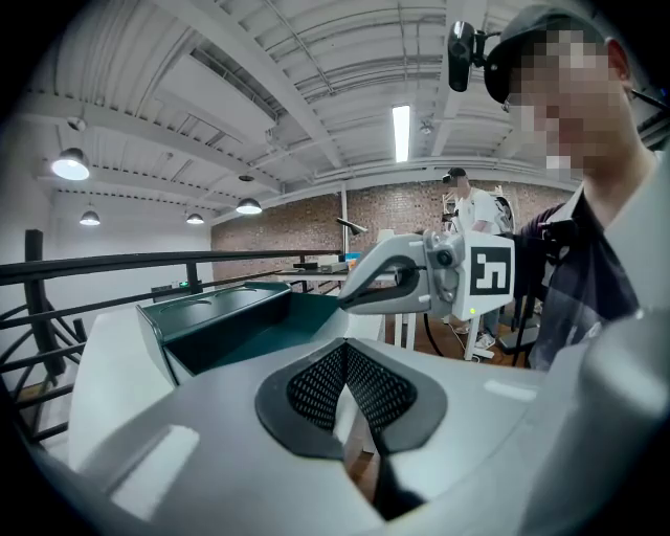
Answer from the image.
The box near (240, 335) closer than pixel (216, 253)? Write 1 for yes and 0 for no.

1

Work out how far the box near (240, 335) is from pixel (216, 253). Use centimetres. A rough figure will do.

112 centimetres

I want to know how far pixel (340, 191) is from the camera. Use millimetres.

3980 millimetres

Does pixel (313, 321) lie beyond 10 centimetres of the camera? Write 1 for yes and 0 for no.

1

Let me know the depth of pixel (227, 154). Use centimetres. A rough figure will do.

254 centimetres

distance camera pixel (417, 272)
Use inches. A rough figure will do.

6 inches

